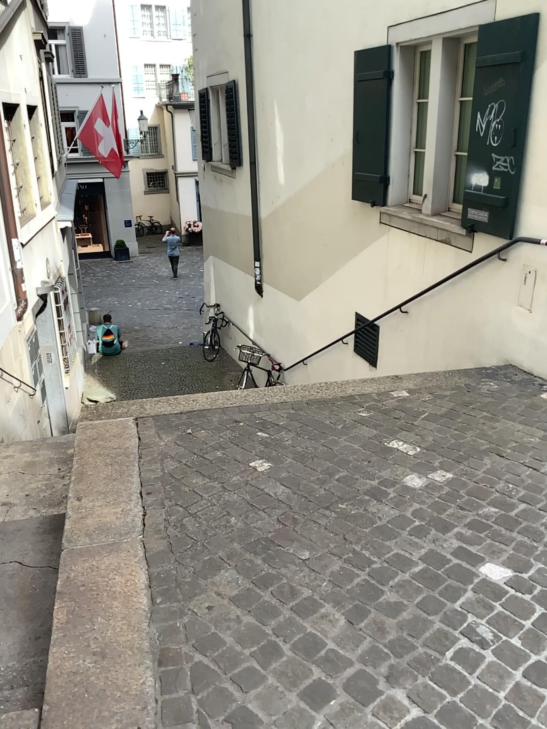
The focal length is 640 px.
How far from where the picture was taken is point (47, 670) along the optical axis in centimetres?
200

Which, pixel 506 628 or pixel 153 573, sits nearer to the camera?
pixel 506 628

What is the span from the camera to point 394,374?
455 centimetres

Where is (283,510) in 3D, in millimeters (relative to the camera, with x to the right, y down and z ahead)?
(42, 635, 2790)

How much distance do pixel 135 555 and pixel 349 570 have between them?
84cm

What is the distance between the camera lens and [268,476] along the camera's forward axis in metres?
3.09

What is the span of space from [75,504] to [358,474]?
1330 mm

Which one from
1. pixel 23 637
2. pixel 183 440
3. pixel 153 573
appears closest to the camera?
pixel 153 573

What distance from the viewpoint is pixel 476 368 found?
447cm

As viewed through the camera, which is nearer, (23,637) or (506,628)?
(506,628)

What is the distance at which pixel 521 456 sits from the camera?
10.4ft

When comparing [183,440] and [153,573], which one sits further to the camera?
[183,440]

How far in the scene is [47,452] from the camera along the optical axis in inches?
192

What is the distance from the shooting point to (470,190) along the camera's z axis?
15.2ft

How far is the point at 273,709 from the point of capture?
181 cm

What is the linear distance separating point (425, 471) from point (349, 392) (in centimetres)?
110

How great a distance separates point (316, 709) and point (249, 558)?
2.38ft

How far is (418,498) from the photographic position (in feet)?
9.34

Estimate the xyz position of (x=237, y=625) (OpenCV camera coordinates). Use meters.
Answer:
(-0.12, 0.86, 2.13)

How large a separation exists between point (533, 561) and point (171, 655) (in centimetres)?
135

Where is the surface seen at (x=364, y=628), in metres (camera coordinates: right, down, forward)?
(0.30, 0.86, 2.09)

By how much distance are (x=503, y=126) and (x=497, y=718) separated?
3.70 m

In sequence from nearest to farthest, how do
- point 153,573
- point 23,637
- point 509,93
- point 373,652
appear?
point 373,652 → point 153,573 → point 23,637 → point 509,93
